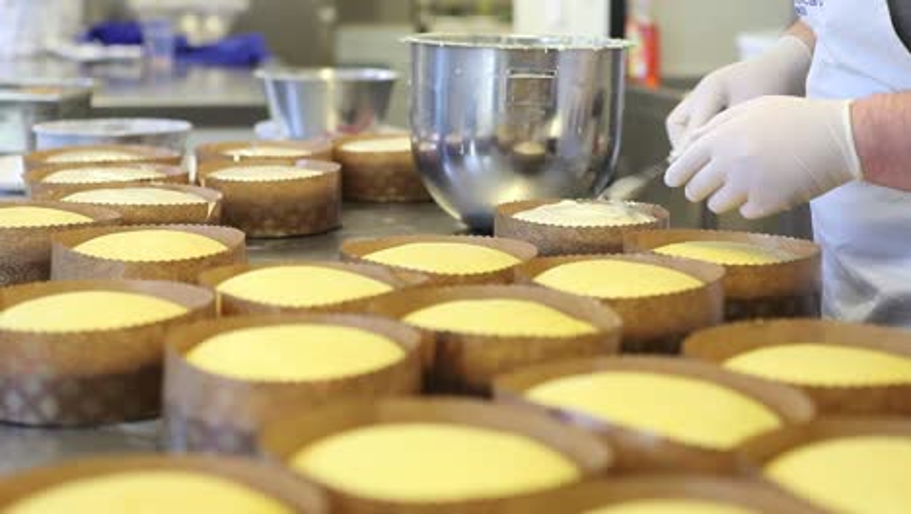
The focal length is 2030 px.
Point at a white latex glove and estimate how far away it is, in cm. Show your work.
Pixel: (769, 156)
Endpoints: (664, 180), (853, 137)
Size in pixels = sqrt((853 - 664)^2 + (180 - 137)^2) = 194 px
True size ≈ 17.7 cm
Distance from the camera = focal length * true size / size in pixels = 2030 * 17.7 / 194 = 185.2 cm
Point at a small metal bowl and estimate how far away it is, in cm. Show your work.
Pixel: (113, 133)
Endpoints: (34, 131), (191, 129)
Size in pixels = sqrt((191 - 34)^2 + (131 - 129)^2) = 157 px
True size ≈ 20.2 cm
Distance from the camera = focal length * true size / size in pixels = 2030 * 20.2 / 157 = 261.2 cm
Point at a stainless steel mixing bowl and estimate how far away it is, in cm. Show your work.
Pixel: (514, 117)
Endpoints: (411, 133), (621, 102)
Size in pixels = sqrt((621 - 411)^2 + (133 - 102)^2) = 212 px
True size ≈ 22.7 cm
Distance from the camera = focal length * true size / size in pixels = 2030 * 22.7 / 212 = 217.4 cm
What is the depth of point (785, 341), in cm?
164.0
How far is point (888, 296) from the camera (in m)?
2.025
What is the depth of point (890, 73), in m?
2.019
